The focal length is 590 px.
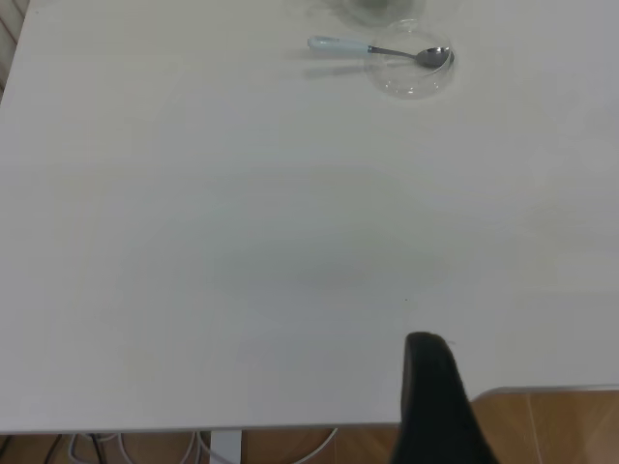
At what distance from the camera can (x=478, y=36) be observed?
0.595m

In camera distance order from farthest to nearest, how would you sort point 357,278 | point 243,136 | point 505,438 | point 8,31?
point 505,438 → point 8,31 → point 243,136 → point 357,278

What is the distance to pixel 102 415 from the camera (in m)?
0.438

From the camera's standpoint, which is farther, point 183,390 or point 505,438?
point 505,438

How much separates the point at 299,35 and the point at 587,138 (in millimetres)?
293

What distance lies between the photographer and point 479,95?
0.563m

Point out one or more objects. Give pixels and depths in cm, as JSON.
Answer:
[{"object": "spoon", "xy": [372, 47], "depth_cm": 58.8}]

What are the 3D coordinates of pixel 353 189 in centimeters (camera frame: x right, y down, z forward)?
(3.3, -4.3, 52.0)

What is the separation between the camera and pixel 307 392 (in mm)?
442

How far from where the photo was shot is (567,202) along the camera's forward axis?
0.510 m

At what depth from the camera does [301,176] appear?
52.7cm

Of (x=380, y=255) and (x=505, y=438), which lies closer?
(x=380, y=255)

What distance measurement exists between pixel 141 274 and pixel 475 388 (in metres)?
0.277

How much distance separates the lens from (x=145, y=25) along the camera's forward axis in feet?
1.998

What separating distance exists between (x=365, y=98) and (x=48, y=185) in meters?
0.297

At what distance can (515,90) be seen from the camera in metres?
0.565

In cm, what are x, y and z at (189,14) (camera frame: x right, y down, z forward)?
(-13.1, -23.1, 61.5)

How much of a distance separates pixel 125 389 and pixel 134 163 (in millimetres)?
202
